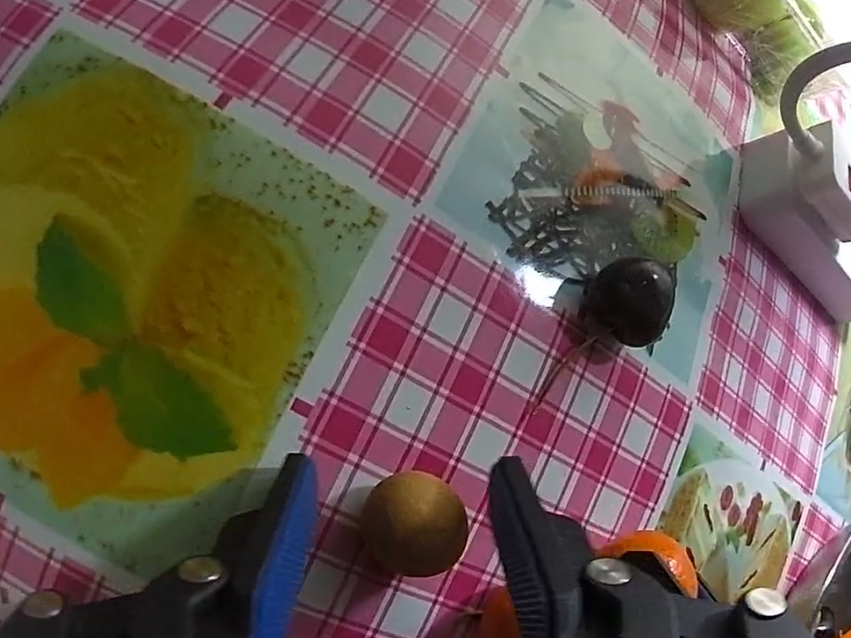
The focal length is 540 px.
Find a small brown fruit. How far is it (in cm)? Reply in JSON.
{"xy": [416, 523], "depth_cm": 11.3}
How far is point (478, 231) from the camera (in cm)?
15.0
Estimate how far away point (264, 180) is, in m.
0.13
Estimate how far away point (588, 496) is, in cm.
15.4
